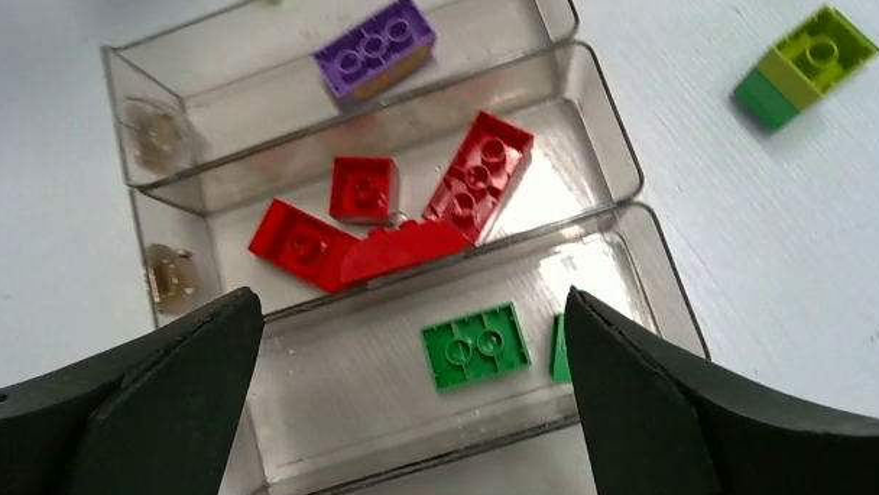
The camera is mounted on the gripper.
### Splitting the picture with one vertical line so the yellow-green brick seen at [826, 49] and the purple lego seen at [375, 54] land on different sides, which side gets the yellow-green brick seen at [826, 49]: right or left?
Right.

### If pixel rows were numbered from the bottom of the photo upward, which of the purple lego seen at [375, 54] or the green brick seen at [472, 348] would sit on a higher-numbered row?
The purple lego.

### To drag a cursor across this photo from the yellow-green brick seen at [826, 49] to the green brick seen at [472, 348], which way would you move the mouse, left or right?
Left.

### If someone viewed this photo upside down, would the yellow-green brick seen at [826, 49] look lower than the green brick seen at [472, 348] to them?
Yes.

